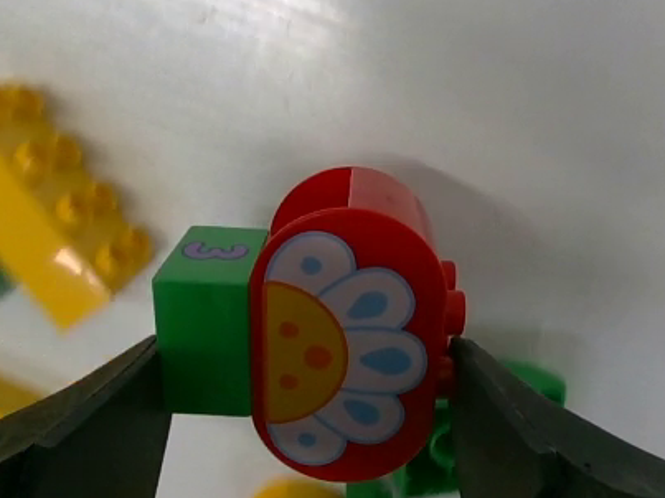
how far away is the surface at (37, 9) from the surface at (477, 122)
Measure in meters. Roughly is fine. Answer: 0.12
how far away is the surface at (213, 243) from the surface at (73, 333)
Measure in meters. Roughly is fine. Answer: 0.09
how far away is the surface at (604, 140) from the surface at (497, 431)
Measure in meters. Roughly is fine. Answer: 0.10
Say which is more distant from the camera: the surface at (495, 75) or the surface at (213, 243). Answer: surface at (495, 75)
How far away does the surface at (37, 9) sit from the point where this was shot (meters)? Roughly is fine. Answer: 0.17
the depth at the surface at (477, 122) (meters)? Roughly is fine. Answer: 0.17
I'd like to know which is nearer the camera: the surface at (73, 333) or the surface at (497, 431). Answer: surface at (497, 431)
